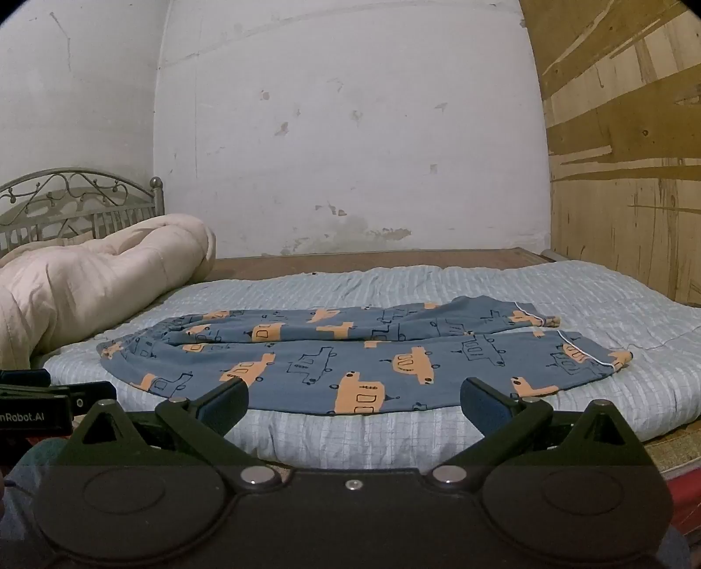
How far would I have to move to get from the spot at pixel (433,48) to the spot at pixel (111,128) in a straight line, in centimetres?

188

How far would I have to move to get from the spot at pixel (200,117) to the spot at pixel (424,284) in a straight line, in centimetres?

183

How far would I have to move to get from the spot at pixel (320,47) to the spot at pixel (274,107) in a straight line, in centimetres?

44

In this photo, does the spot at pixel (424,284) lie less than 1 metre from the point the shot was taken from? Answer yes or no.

Yes

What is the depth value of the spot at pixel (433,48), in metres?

1.31

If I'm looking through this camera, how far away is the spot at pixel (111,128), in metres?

1.32

